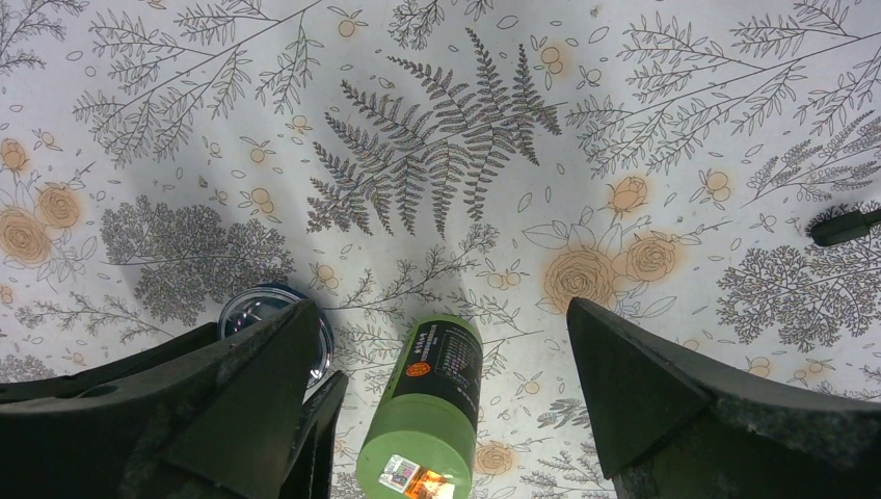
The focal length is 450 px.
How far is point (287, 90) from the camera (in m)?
0.25
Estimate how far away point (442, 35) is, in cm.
22.9
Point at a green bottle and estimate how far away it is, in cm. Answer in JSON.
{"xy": [417, 451], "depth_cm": 18.2}
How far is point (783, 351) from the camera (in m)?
0.26
